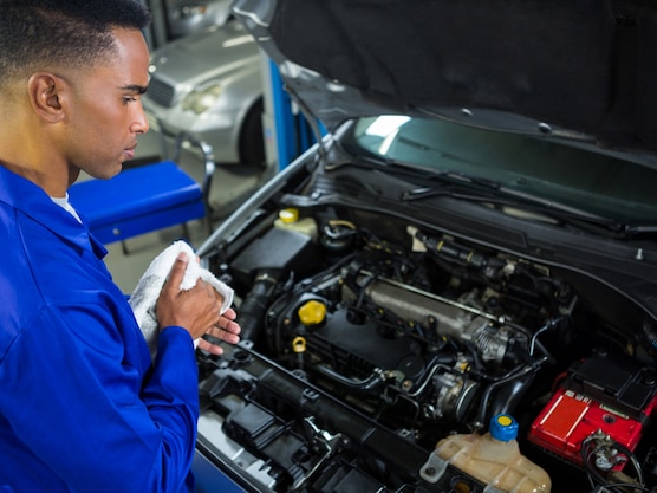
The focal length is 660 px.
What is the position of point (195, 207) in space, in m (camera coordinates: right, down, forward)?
(-0.79, -0.23, 3.91)

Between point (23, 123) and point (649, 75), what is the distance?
144 centimetres

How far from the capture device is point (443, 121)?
2.48 metres

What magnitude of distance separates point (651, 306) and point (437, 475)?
80 centimetres

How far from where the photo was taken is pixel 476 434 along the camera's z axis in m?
1.80

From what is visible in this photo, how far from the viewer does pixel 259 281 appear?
8.08 ft

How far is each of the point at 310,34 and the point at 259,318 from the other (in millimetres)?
1012

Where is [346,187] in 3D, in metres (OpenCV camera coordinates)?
(0.07, -0.24, 2.69)

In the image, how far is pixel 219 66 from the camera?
5.27 m

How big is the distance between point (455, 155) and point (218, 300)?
1288 millimetres

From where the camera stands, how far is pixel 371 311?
7.40 feet

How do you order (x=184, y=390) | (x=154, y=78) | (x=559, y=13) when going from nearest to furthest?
(x=184, y=390) < (x=559, y=13) < (x=154, y=78)

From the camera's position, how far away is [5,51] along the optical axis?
3.85 feet

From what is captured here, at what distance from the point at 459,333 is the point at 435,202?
1.80ft

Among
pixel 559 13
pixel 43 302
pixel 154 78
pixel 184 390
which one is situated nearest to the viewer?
pixel 43 302

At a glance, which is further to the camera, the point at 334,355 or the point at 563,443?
the point at 334,355

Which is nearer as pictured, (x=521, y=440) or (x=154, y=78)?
(x=521, y=440)

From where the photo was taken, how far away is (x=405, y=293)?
7.50 ft

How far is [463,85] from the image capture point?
2.05 meters

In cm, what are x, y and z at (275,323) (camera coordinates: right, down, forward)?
(-18, 27, 230)

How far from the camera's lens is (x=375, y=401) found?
2091 mm

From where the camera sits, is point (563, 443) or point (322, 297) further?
point (322, 297)

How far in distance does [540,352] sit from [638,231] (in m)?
0.49
